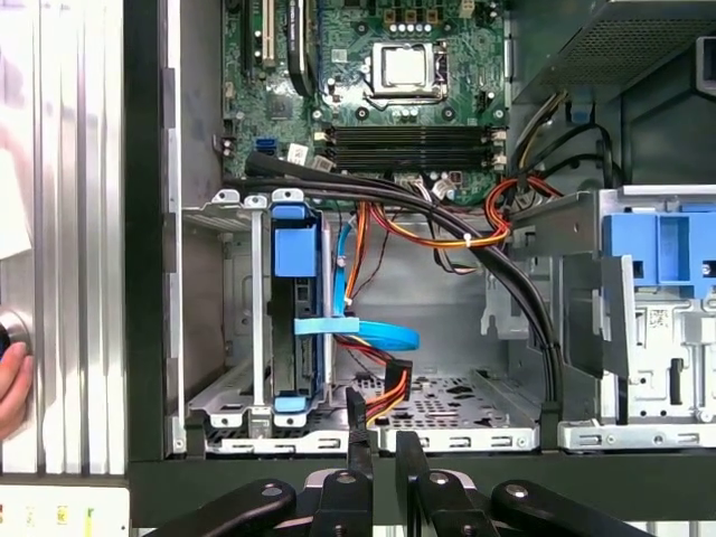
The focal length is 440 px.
> How far into the scene is the spot at (537, 510), counting from the camera?
About 9.8 centimetres.
> Between the spot at (537, 510) and the spot at (463, 444), what's the distance?
About 13.9 centimetres.
> am i right that the spot at (401, 461) is further from camera than the spot at (515, 215)
No.
> How far away does the spot at (463, 444) sit from the point where this was shot?
About 23.1 centimetres.
